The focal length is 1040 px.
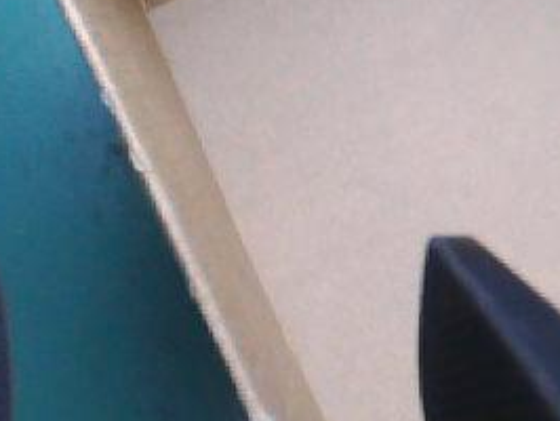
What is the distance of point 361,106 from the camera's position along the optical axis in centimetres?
31.1

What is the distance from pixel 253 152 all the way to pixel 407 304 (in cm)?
6.3

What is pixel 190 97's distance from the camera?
310 mm

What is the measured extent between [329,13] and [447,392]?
0.688 feet

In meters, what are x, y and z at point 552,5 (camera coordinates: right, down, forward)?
(0.080, -0.061, 0.308)

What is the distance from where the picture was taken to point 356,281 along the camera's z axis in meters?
0.32

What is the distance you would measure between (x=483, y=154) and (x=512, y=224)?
22 millimetres

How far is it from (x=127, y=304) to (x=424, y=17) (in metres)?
0.12

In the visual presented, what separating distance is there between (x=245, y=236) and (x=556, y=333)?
0.22m

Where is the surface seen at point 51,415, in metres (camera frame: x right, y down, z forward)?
(-0.067, 0.060, 0.316)

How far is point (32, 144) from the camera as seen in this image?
310 millimetres

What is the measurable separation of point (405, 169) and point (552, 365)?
222mm

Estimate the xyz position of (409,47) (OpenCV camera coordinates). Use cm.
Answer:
(3.9, -4.8, 30.9)

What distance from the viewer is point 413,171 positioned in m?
0.31

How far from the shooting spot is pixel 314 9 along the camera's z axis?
308 mm

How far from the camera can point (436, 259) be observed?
114mm

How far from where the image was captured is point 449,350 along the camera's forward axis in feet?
0.36

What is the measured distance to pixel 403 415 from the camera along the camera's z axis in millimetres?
318
